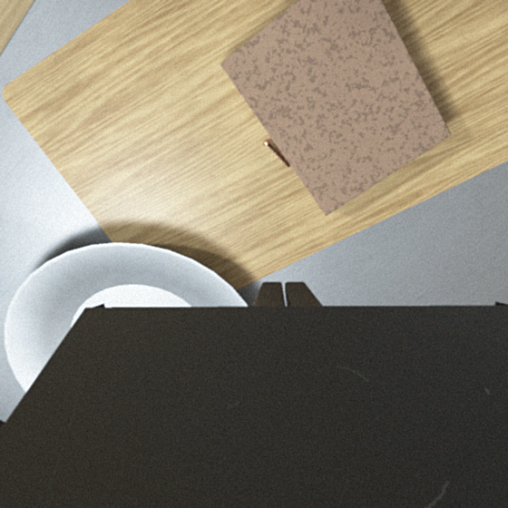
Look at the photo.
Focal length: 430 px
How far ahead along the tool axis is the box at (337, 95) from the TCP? 17.9cm in the pointing direction.
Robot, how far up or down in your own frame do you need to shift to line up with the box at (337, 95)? Move 5.1cm up.
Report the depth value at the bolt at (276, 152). Somewhere near 32.7cm.
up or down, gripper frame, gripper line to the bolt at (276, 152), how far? Nudge it 1.0cm up.
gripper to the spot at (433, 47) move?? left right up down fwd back Should be 11.4cm right, 8.1cm up and 19.9cm forward.
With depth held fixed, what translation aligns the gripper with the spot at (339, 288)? I'd say 6.6cm right and 11.1cm down.
